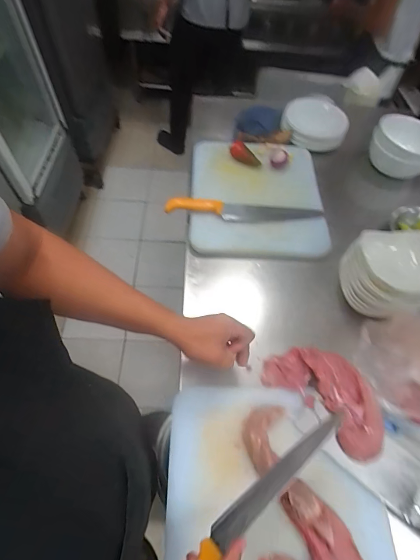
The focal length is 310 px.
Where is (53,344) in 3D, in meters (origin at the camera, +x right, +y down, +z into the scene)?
(-0.134, 0.056, 0.265)

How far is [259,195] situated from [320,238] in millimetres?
333

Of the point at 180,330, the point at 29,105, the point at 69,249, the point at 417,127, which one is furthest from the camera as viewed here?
the point at 29,105

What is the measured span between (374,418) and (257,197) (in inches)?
28.62

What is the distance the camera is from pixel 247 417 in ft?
1.72

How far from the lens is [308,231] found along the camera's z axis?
757 mm

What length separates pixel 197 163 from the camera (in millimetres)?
990

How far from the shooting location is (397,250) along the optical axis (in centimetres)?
63.0

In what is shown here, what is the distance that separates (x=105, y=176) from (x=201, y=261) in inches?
68.92

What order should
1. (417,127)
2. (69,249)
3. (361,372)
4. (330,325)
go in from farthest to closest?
(417,127), (330,325), (361,372), (69,249)

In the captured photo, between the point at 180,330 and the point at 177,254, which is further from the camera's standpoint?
the point at 177,254

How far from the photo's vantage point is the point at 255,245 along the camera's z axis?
0.76 m

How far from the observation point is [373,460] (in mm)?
508

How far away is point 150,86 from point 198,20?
779 millimetres

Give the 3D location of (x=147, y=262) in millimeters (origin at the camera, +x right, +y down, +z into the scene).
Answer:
(-376, -104, 1852)

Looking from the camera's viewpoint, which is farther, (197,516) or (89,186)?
(89,186)

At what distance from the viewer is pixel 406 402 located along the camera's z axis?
539mm

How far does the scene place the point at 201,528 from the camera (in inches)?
17.58

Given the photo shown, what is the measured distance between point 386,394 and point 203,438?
333 mm

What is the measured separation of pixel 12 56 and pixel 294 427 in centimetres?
163.9

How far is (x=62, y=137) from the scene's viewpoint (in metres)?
1.48

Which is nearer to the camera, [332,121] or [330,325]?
[330,325]

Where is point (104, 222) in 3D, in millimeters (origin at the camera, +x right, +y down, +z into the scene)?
(-647, -354, 1901)
